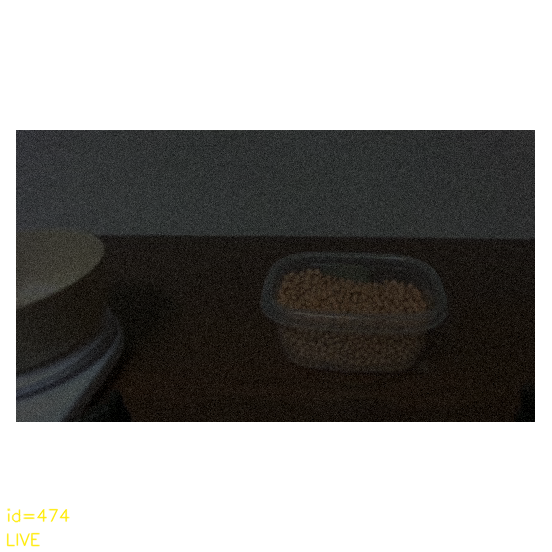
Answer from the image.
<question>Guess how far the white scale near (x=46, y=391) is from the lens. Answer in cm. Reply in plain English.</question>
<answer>From the lens, the white scale near (x=46, y=391) is about 32.0 centimetres away.</answer>
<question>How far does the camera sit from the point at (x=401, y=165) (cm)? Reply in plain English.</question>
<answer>From the lens, the point at (x=401, y=165) is about 55.9 centimetres away.</answer>
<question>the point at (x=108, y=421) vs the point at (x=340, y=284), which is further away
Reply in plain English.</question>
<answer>Of the point at (x=108, y=421) and the point at (x=340, y=284), the one farther from the camera is the point at (x=340, y=284).</answer>
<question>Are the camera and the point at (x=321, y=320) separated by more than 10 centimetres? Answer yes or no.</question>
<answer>Yes.</answer>
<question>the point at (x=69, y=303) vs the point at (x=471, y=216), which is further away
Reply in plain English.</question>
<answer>Of the two, the point at (x=69, y=303) and the point at (x=471, y=216), the farther is the point at (x=471, y=216).</answer>
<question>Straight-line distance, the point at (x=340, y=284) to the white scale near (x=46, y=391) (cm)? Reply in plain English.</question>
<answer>The distance of the point at (x=340, y=284) from the white scale near (x=46, y=391) is about 26.2 centimetres.</answer>
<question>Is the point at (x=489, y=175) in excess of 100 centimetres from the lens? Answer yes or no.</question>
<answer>No.</answer>
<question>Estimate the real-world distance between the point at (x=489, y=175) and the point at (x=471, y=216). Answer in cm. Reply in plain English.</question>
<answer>Going straight from the point at (x=489, y=175) to the point at (x=471, y=216) covers 6.5 centimetres.</answer>
